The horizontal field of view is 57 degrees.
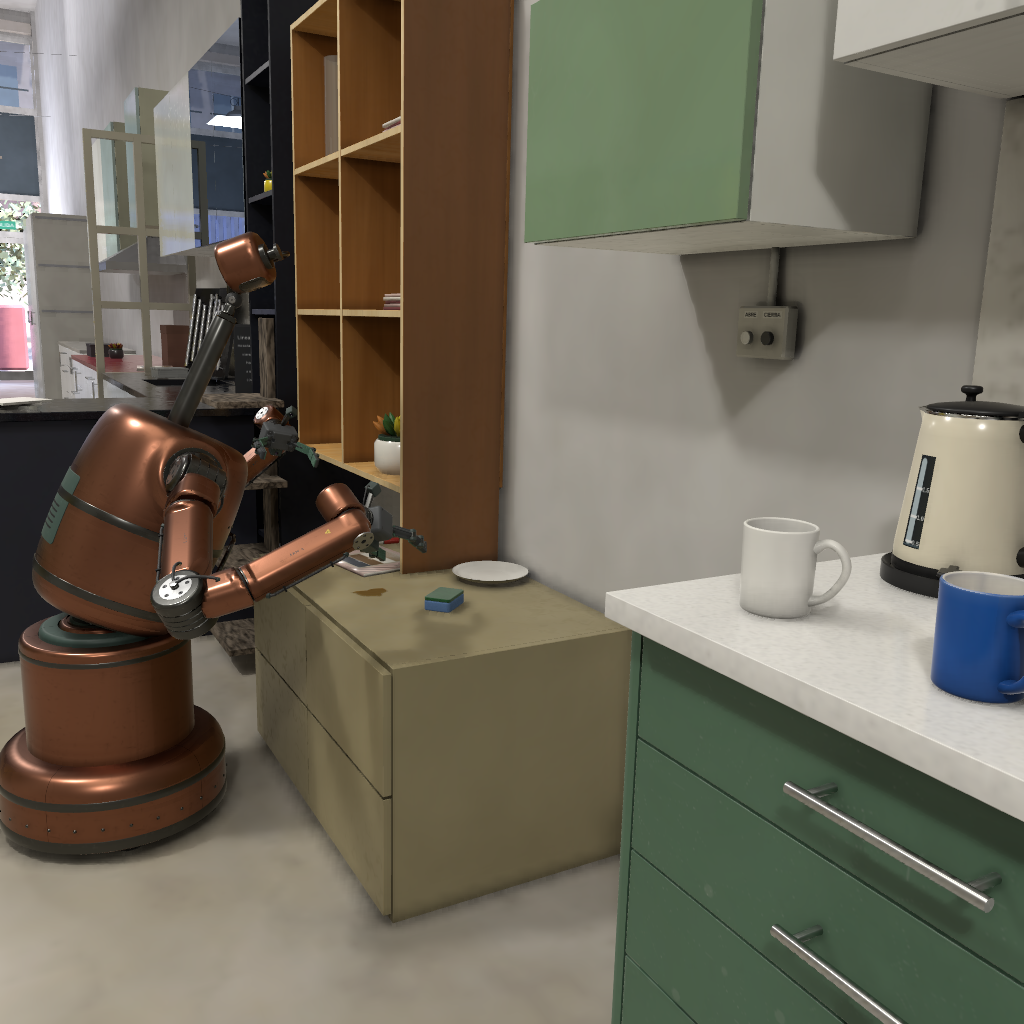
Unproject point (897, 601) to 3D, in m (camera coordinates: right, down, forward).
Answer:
(0.442, 0.103, 1.083)

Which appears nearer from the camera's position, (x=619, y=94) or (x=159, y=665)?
(x=619, y=94)

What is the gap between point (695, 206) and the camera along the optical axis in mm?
1302

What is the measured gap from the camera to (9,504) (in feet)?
10.480

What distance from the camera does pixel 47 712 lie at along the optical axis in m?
2.124

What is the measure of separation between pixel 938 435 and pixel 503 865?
1372 millimetres

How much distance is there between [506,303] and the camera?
248.6cm

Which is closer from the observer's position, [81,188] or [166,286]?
[166,286]

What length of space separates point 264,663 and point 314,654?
48.9 centimetres

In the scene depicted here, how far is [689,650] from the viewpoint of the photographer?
0.965 m

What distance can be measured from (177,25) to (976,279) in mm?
5855

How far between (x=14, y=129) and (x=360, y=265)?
15587 millimetres

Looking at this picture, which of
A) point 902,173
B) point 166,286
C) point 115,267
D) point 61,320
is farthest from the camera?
point 61,320

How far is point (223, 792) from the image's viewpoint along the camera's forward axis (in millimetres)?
2367

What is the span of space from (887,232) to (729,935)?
98.3 cm

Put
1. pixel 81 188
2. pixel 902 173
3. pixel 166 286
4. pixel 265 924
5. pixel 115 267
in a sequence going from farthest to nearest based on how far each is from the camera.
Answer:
pixel 81 188 → pixel 166 286 → pixel 115 267 → pixel 265 924 → pixel 902 173

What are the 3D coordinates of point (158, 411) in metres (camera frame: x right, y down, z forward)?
(-1.257, -0.357, 3.358)

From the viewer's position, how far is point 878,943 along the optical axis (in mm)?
830

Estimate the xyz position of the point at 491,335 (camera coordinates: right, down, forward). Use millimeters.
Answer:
(-54, -464, 2482)

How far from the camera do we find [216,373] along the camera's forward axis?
16.413ft

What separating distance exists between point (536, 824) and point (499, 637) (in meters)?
0.426

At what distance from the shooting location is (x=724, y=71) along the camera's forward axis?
1.234m

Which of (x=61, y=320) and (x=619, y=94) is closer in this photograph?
(x=619, y=94)
